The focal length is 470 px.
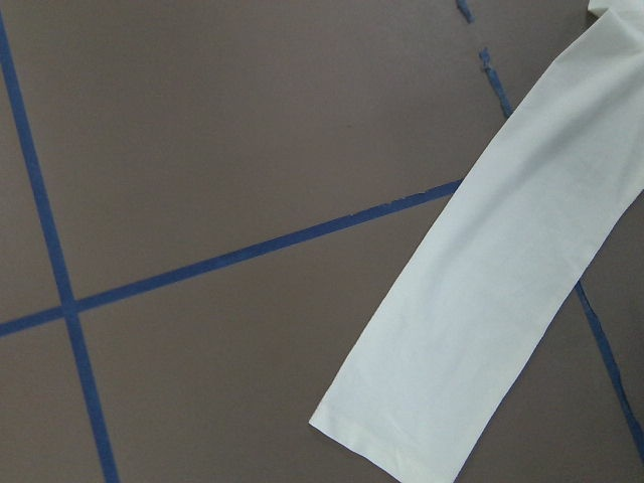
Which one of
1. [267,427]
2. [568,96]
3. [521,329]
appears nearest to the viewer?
[267,427]

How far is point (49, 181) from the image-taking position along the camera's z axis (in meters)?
0.371

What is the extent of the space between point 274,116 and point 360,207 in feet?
0.353

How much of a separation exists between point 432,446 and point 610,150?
30.5cm

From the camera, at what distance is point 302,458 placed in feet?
1.166

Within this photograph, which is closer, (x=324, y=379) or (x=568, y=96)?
(x=324, y=379)

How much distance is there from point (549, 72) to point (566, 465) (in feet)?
1.116

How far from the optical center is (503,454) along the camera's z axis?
37.0 centimetres

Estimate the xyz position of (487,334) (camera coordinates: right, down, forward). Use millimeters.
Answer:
(135, 74, 383)

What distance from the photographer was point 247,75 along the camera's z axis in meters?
0.402

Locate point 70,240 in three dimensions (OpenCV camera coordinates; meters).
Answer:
(-0.197, -0.003, 0.365)

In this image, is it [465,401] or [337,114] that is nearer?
[465,401]

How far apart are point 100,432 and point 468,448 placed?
280 millimetres

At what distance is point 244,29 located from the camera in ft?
1.344

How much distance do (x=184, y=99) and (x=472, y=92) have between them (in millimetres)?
253

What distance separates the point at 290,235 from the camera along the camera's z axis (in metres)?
0.383

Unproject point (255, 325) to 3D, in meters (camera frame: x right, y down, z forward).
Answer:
(-0.053, 0.064, 0.369)

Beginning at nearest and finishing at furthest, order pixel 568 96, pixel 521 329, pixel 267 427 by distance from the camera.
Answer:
pixel 267 427
pixel 521 329
pixel 568 96

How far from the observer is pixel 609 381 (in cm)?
38.9

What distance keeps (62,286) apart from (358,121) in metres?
0.273

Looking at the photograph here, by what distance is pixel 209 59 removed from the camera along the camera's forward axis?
1.318ft

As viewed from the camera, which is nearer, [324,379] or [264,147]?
[324,379]

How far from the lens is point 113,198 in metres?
0.374
